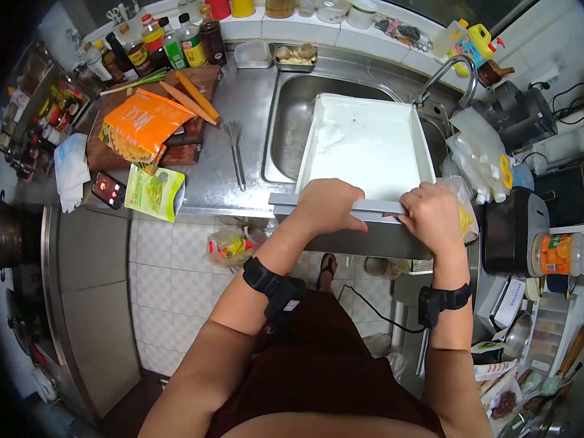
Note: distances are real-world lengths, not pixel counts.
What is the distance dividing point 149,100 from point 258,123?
0.361 metres

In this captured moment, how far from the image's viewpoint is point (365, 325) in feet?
4.286

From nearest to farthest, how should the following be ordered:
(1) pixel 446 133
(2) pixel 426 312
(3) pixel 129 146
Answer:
(2) pixel 426 312, (3) pixel 129 146, (1) pixel 446 133

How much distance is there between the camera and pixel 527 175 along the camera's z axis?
49.2cm

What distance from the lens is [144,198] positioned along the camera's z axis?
53.0cm

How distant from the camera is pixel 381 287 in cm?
134.9

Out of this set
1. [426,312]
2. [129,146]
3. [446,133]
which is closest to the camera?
[426,312]

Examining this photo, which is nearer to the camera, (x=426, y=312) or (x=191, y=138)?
(x=426, y=312)

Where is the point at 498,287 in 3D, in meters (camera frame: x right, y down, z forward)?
(0.724, 0.245, 0.516)

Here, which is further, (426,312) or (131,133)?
(131,133)

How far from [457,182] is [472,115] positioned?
0.254 metres

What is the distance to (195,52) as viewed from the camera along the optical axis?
500mm

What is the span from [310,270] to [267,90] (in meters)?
1.025

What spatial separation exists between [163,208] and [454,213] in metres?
0.627

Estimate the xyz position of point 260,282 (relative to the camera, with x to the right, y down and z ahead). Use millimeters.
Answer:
(-44, 86, 298)

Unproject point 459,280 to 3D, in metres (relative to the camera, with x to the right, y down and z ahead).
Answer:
(0.244, 0.091, 0.255)

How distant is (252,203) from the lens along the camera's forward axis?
0.559 metres

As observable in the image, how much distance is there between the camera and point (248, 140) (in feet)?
1.884

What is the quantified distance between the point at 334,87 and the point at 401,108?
26.5cm

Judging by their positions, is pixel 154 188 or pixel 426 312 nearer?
pixel 426 312

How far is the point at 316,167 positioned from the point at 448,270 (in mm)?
405

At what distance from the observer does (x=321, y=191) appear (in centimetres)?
31.2

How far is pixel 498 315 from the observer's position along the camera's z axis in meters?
0.448
